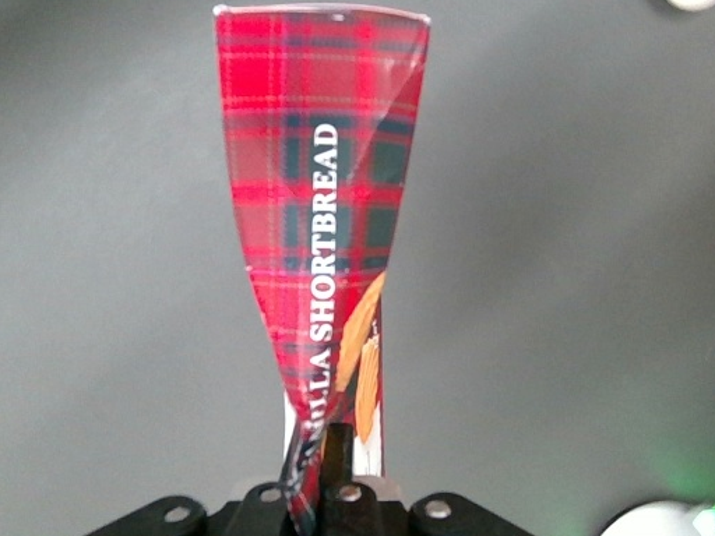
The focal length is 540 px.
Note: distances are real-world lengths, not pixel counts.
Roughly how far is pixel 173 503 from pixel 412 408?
518mm

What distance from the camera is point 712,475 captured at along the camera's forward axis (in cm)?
66.4

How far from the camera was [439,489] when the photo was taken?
64.4cm

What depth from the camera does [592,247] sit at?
562 mm

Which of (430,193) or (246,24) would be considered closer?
(246,24)

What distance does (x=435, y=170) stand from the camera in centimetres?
52.7

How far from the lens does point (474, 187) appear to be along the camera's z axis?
0.54 meters

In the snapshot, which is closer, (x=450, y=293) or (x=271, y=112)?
(x=271, y=112)

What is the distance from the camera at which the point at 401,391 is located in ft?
1.97

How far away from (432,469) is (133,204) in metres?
0.44

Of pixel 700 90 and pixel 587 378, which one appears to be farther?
pixel 587 378

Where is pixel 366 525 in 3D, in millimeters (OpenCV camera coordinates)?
(2, 49, 102)

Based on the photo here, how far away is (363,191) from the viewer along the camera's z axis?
108 millimetres

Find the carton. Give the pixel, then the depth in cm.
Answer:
(323, 232), 10.9 cm

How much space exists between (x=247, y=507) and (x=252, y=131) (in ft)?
0.26

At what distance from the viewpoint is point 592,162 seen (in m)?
0.54

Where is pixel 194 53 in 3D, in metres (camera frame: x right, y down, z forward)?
(-0.145, -0.190, 0.482)

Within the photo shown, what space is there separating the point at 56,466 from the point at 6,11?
46.4 cm
